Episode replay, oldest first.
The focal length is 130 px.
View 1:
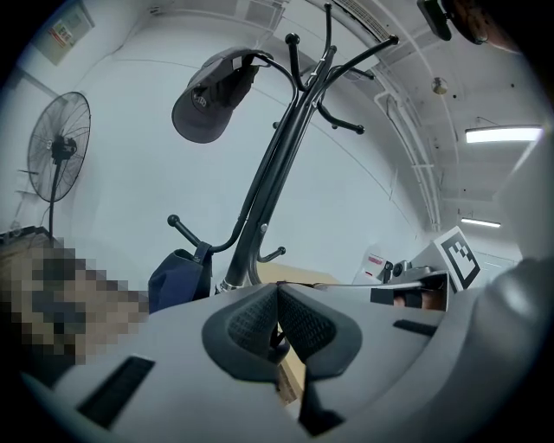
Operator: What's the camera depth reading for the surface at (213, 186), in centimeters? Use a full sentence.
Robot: In camera coordinates, the surface at (213, 186) has a depth of 92 cm.
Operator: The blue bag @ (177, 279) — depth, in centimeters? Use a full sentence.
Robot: In camera coordinates, the blue bag @ (177, 279) has a depth of 17 cm.
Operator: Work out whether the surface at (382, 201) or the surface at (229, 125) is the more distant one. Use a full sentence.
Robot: In terms of distance to the camera, between the surface at (382, 201) and the surface at (229, 125) the larger belongs to the surface at (382, 201).
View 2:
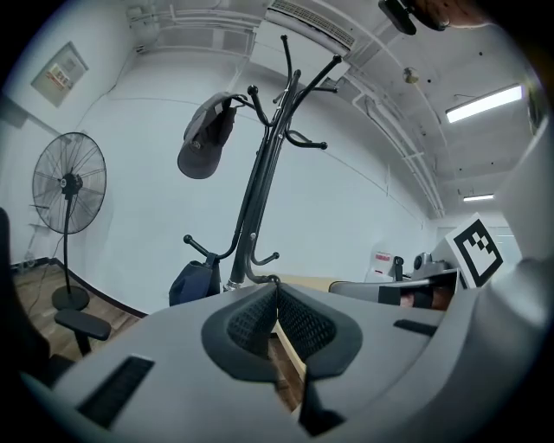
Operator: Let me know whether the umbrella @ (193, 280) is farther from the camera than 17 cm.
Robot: Yes
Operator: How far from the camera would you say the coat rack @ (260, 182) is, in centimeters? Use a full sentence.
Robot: The z-distance from the camera to the coat rack @ (260, 182) is 29 cm.
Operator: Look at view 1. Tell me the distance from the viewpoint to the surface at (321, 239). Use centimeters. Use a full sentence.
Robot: Seen from the camera, the surface at (321, 239) lies at a depth of 135 cm.
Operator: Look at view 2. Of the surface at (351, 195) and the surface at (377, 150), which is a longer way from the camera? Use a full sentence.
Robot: Of the surface at (351, 195) and the surface at (377, 150), the camera is farther from the surface at (377, 150).
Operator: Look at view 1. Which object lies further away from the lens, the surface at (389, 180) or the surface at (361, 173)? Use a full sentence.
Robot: Comparing how far the surface at (389, 180) and the surface at (361, 173) are from the camera, the farther is the surface at (389, 180).
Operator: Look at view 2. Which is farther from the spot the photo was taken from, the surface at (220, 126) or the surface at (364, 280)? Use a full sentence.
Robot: Between the surface at (220, 126) and the surface at (364, 280), the more distant from the lens is the surface at (364, 280).
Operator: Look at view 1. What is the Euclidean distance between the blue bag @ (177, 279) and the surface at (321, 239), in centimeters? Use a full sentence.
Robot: distance from the blue bag @ (177, 279) to the surface at (321, 239) is roughly 134 cm
